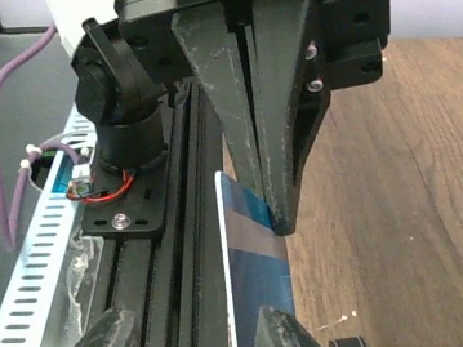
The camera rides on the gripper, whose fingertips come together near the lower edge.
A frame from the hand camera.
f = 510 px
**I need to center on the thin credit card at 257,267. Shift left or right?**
right

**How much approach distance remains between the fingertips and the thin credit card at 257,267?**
0.038 m

